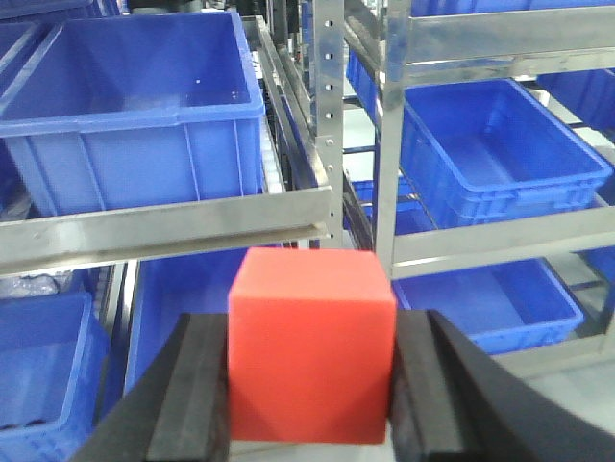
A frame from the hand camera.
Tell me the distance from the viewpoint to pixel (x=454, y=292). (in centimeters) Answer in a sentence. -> The camera sees pixel (x=454, y=292) at a depth of 153.3 cm.
